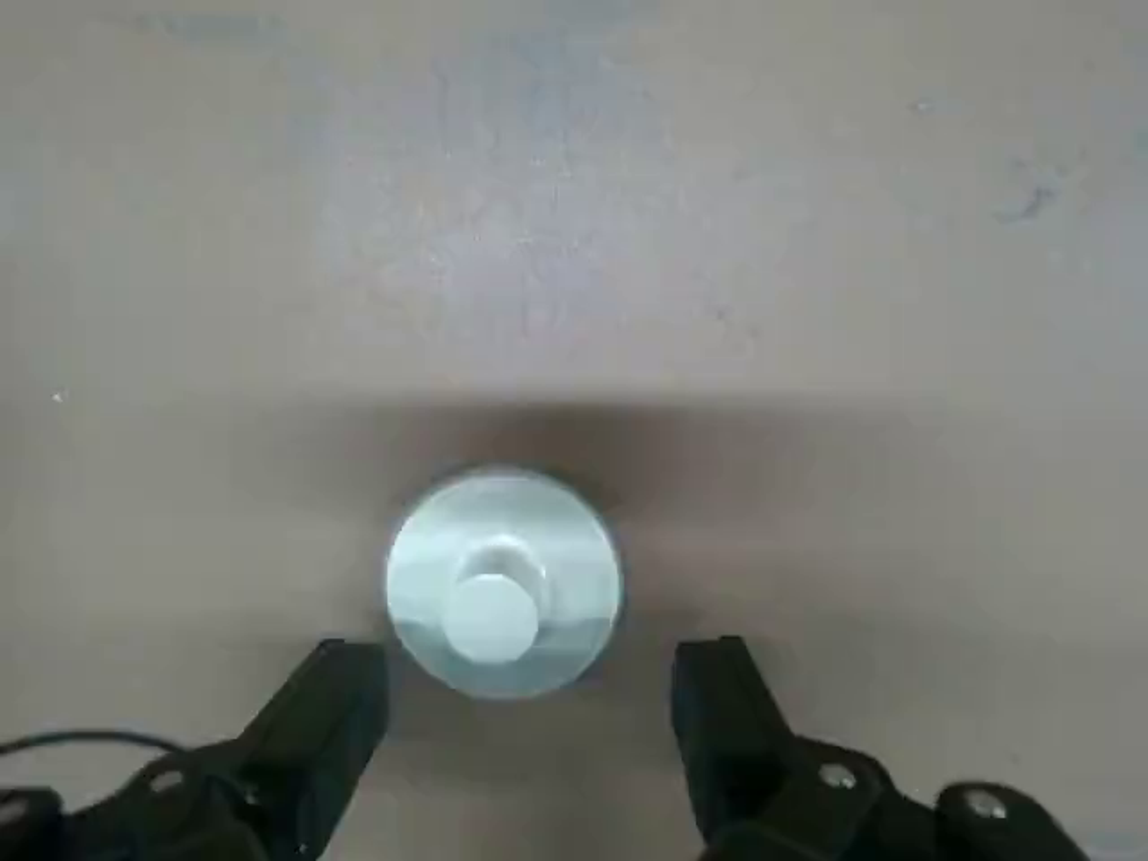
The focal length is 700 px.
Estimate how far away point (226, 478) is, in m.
0.181
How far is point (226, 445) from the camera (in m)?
0.179
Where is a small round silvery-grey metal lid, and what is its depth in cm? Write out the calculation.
Position in the image: (499, 569)
Edge pixels: (420, 501), (585, 666)
Size in the image = √((585 - 420)² + (666 - 501)²) = 233 px
Real size ≈ 5.9 cm
Distance from the camera = focal length × real size / size in the image = 700 × 5.9 / 233 = 17.7 cm
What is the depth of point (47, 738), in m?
0.190
